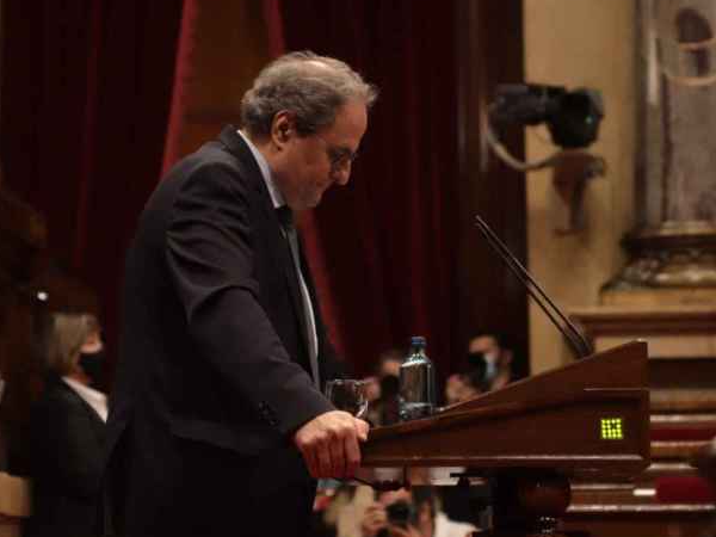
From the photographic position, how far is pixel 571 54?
1581 centimetres

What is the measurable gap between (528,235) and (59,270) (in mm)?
2066

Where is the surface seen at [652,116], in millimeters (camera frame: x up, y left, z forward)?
(631, -1219, 14951)

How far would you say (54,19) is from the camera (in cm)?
1696

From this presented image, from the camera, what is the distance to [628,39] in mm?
15735

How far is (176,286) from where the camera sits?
626 cm

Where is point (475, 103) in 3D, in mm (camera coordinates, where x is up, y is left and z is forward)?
(766, -545, 16731)

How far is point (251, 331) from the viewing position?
599 centimetres

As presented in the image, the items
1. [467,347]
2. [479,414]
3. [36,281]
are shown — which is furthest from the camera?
[467,347]

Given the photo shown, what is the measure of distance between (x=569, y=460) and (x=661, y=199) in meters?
8.94

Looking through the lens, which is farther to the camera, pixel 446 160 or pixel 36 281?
pixel 446 160

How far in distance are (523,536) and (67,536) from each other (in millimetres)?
5542

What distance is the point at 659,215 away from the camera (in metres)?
15.0

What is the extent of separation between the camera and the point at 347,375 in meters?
7.31

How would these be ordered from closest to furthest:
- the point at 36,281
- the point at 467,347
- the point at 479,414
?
the point at 479,414, the point at 36,281, the point at 467,347

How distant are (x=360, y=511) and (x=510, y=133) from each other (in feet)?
15.3

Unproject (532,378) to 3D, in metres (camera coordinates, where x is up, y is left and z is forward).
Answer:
(-0.19, -0.30, 6.10)

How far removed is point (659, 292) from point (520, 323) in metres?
1.87

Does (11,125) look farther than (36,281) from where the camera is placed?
Yes

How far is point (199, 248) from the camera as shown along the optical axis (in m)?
6.22

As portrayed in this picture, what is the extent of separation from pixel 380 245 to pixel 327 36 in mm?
1012

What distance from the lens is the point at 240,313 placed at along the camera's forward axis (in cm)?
602

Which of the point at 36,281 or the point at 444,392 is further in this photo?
the point at 444,392
